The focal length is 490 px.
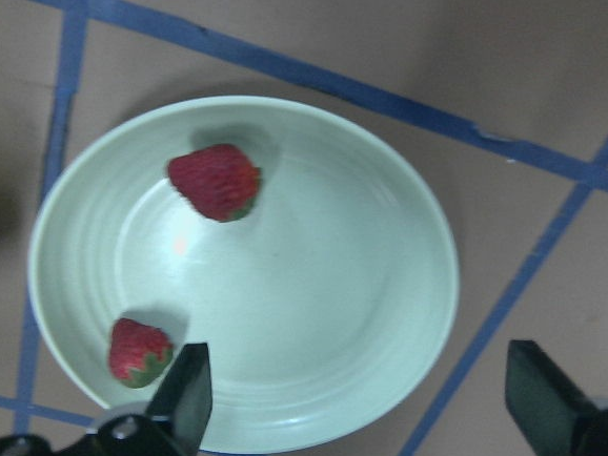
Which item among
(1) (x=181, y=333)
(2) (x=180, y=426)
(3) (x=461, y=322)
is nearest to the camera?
(2) (x=180, y=426)

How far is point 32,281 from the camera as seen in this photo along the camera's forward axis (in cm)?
23.0

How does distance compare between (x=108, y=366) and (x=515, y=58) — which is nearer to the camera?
(x=515, y=58)

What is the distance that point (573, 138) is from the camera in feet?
0.801

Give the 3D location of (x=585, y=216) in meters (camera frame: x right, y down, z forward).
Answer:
(0.154, -0.006, 0.264)

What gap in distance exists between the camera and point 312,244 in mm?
249

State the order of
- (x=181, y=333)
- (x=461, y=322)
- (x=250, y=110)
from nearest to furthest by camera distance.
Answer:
(x=250, y=110) < (x=181, y=333) < (x=461, y=322)

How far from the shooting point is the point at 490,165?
24.4cm

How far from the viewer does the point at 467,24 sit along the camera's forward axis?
0.215 meters

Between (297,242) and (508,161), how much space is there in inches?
4.49

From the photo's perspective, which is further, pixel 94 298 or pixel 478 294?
pixel 478 294

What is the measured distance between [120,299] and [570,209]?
0.790 feet

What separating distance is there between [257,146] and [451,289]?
124 mm

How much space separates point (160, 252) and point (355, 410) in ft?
0.466

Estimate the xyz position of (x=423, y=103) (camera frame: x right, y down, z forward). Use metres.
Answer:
(0.055, -0.058, 0.227)

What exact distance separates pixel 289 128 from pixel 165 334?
0.413 ft

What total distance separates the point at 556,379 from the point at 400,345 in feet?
0.524

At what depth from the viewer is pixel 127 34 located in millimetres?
201

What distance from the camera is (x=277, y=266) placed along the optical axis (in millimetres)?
252

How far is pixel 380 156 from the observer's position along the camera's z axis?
0.766 feet

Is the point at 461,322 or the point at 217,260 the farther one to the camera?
the point at 461,322

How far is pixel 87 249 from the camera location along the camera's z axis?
235 millimetres

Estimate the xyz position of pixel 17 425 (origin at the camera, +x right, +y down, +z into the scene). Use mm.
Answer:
(-157, 109, 274)
